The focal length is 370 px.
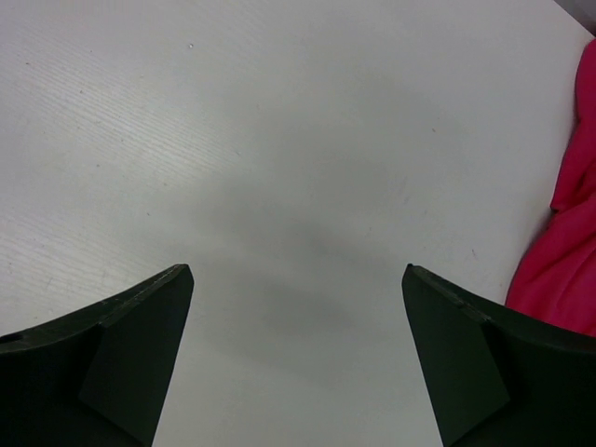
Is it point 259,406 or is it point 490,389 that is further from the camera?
point 259,406

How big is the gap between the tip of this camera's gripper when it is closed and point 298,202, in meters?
0.155

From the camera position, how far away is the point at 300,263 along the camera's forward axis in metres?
0.305

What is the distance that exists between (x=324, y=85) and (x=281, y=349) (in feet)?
0.726

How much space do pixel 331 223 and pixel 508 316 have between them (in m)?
0.222

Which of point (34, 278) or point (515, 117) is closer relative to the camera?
point (34, 278)

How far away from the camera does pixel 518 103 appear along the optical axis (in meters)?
0.338

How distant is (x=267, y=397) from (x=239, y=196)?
171 millimetres

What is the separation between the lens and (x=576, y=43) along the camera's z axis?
1.137 ft

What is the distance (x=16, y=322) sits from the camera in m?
0.263

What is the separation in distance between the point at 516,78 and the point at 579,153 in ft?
0.318

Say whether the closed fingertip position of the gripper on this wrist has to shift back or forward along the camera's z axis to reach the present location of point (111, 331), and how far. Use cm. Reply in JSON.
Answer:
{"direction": "back", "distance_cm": 6.1}

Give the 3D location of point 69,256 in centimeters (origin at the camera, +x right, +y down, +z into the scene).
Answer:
(-16.5, 2.5, 26.6)

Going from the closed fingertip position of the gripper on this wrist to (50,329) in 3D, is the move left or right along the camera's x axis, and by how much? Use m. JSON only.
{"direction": "left", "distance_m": 0.056}

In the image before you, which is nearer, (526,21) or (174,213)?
(174,213)

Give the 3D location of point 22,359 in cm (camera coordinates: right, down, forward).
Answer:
(-4.5, 2.3, 6.1)

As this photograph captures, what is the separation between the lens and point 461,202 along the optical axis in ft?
1.095

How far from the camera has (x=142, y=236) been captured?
27.6 cm

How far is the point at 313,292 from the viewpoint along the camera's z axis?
1.018 feet

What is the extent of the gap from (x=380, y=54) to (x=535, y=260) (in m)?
0.238

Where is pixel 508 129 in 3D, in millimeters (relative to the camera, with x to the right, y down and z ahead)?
(199, -86, 338)

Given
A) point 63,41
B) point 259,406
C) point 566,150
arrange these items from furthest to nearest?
point 566,150 → point 259,406 → point 63,41

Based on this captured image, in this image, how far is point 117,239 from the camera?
27.2 centimetres

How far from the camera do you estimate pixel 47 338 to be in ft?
0.247

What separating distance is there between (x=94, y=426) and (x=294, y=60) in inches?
10.76

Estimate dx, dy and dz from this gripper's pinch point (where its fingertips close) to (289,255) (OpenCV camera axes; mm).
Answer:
(-5, 7, 153)

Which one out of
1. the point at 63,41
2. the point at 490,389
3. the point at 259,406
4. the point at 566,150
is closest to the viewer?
the point at 490,389
